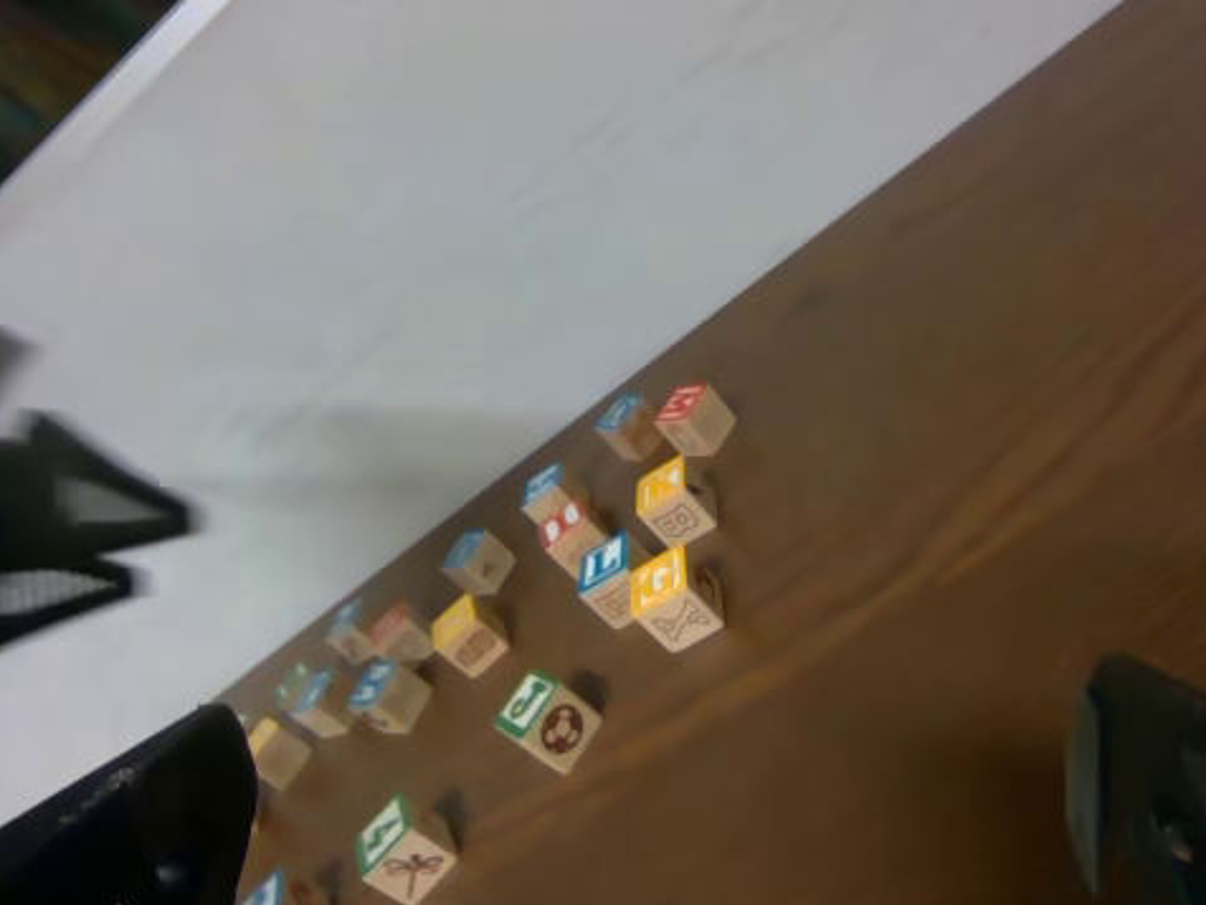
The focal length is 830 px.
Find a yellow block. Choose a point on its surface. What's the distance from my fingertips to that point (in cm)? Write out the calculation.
Where the fingertips would meet: pixel (637, 755), depth ≈ 9.5 cm
Yellow block: pixel (660, 579), depth ≈ 36.3 cm
Forward = object depth − fingertip depth = 36.3 − 9.5 = 26.8 cm
Right of the fingertips ≈ 1.0 cm
Down from the fingertips ≈ 2.1 cm
Total distance = √(forward² + right² + down²) = √(26.8² + 1.0² + 2.1²) = 26.9 cm
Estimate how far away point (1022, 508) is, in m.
0.303
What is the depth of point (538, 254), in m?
0.572
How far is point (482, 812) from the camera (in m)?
0.376
